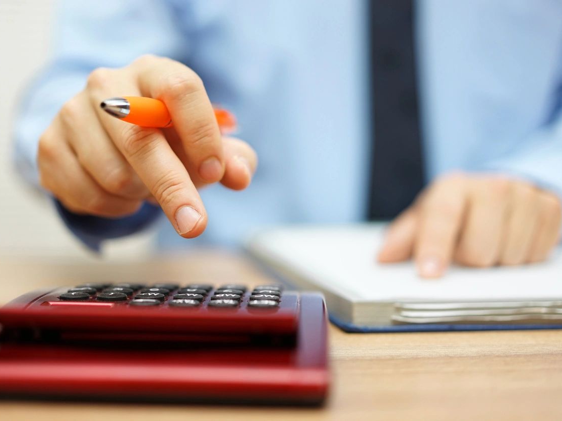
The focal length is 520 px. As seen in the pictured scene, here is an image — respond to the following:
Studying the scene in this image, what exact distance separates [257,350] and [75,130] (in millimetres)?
198

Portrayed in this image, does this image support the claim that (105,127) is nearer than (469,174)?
Yes

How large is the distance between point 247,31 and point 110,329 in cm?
60

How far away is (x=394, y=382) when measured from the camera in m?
0.21

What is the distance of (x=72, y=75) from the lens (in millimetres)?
532

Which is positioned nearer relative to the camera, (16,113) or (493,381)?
(493,381)

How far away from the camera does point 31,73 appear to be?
1.35 m

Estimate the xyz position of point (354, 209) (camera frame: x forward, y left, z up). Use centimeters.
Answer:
(76, -11, 0)

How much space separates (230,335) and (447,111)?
0.64m

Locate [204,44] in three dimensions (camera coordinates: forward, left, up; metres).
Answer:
(0.75, 0.11, 0.24)

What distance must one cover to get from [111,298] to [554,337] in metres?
0.23

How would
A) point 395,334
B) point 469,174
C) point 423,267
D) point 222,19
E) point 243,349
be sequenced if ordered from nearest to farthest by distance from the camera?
point 243,349 → point 395,334 → point 423,267 → point 469,174 → point 222,19

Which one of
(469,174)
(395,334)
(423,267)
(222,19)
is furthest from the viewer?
(222,19)

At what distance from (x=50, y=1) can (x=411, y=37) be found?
1043mm

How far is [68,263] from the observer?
0.53 meters

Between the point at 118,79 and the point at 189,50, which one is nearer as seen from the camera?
the point at 118,79

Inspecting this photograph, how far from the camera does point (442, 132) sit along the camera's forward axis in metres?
0.76

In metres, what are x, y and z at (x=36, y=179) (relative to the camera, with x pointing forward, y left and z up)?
(0.52, 0.24, 0.03)

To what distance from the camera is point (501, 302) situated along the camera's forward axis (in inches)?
11.4

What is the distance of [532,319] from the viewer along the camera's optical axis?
29cm

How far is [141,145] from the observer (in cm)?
27

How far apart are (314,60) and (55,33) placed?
1.11ft

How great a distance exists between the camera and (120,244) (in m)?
1.44
